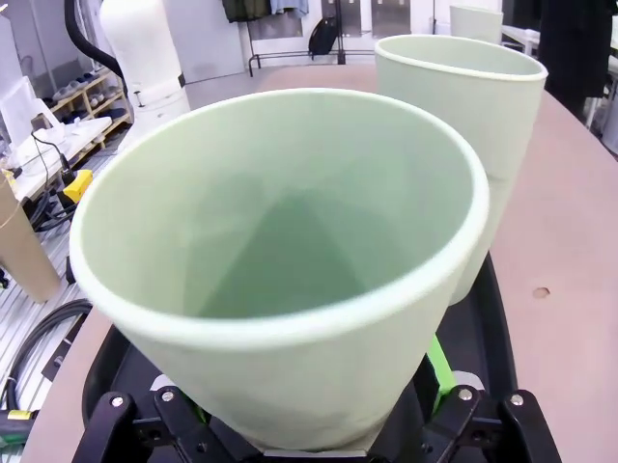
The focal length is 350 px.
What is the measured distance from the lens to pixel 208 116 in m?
0.095

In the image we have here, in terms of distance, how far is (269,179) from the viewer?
0.112m

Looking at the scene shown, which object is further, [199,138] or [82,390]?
[82,390]

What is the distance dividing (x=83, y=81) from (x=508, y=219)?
3.184 metres

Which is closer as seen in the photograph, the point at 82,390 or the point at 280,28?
the point at 82,390

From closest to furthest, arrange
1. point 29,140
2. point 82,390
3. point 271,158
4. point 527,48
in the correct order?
1. point 271,158
2. point 82,390
3. point 29,140
4. point 527,48

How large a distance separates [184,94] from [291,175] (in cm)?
59.4

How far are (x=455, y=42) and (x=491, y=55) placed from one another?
0.071ft

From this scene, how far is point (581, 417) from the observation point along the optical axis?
0.147m

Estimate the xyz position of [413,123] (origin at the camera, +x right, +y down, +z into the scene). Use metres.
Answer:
(0.028, -0.031, 0.087)

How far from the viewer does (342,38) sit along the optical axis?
3281mm

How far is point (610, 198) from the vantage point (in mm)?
293

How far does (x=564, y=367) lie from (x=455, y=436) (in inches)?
6.52

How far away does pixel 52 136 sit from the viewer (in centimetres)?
79.7

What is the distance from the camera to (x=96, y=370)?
7.46 inches

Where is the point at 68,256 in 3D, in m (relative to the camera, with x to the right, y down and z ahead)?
(-0.414, 0.027, 0.502)

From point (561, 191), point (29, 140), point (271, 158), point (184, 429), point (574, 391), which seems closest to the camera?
point (184, 429)

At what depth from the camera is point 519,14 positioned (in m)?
2.568

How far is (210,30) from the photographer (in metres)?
3.362

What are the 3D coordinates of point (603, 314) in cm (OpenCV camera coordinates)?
(22.4, 5.7, 19.6)

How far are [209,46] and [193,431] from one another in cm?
428.5

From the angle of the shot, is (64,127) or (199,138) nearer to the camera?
(199,138)

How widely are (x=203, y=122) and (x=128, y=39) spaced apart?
53.4 centimetres
